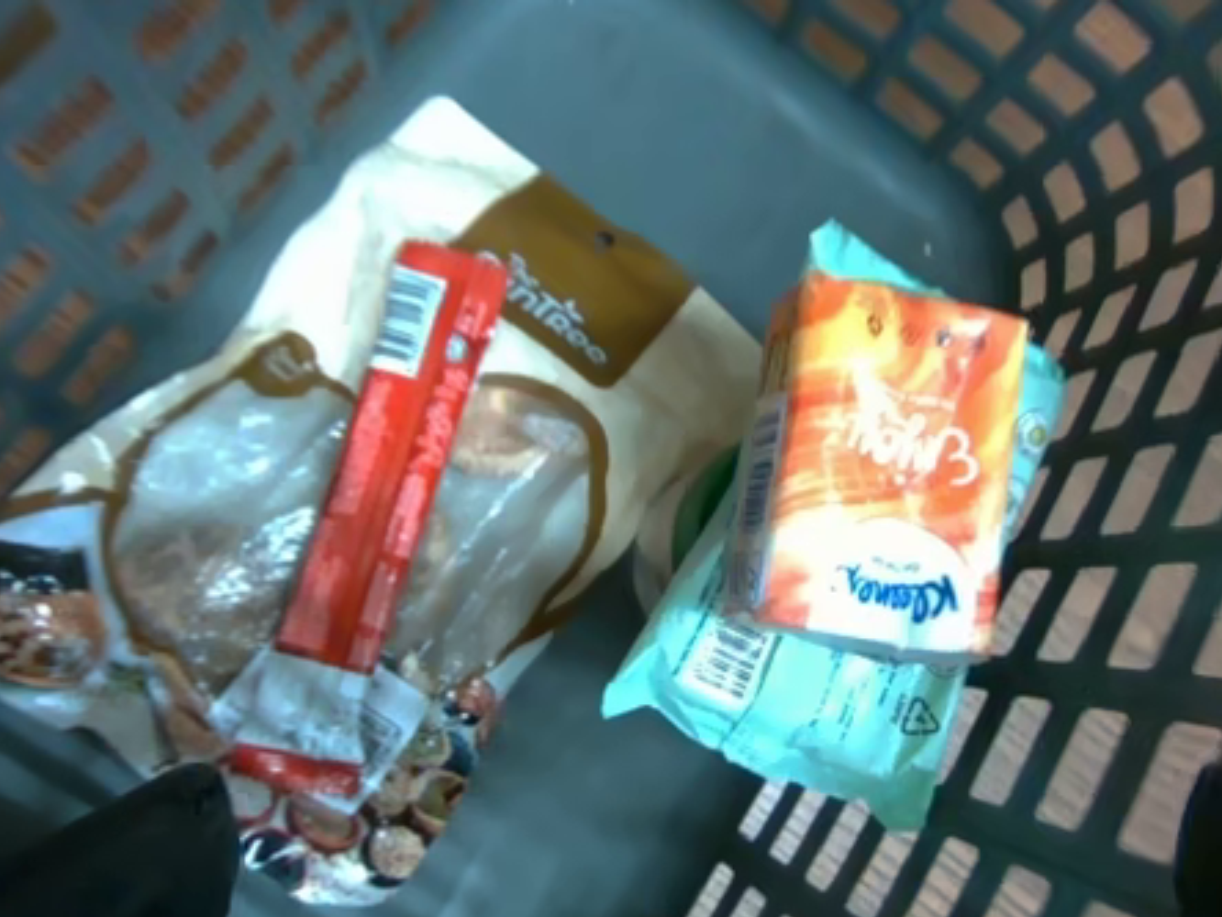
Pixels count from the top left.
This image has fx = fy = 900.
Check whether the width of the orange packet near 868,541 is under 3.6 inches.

Yes.

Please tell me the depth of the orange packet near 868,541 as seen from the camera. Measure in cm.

18.2 centimetres.

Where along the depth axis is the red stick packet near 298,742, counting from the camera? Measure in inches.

9.4 inches.

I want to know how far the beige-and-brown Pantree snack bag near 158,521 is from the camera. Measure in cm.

24.6 centimetres.

